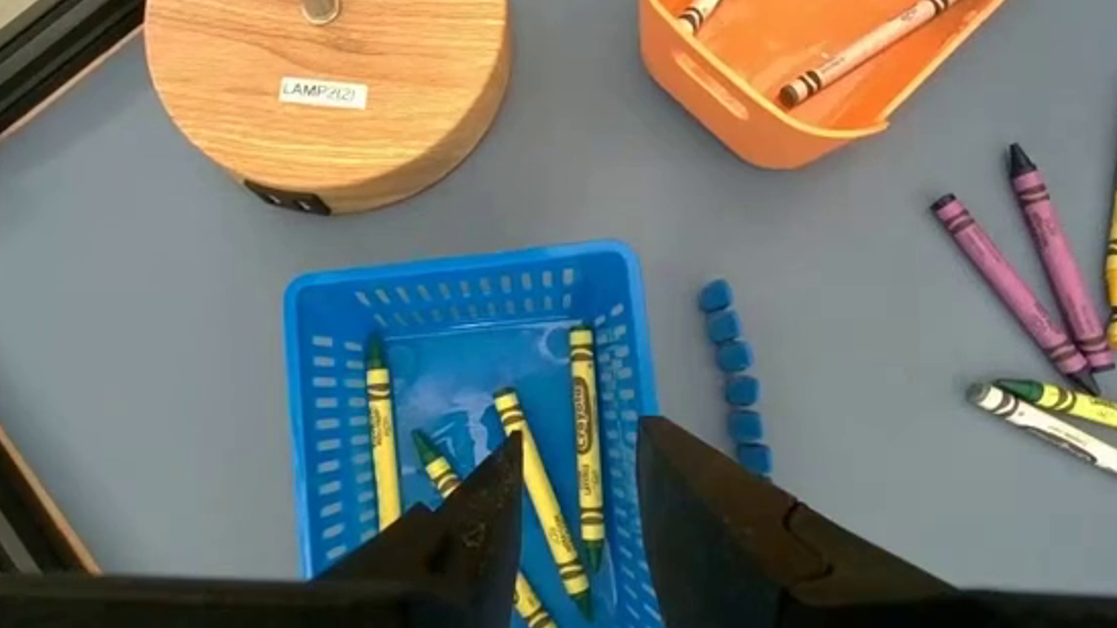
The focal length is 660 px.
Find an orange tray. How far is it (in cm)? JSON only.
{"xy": [802, 7], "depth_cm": 26.6}
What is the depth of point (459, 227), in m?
0.267
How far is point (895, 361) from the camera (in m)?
0.253
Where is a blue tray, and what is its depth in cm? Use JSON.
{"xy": [475, 315], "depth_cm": 24.8}
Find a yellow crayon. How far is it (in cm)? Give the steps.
Location: (506, 398)
Endpoints: (501, 390), (589, 616)
Apparent size = sqrt((589 - 501)**2 + (616 - 390)**2) = 243 px
Actual size ~ 8.9 cm
Depth = focal length * actual size / apparent size = 660 * 8.9 / 243 = 24.2 cm
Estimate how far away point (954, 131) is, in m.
0.260
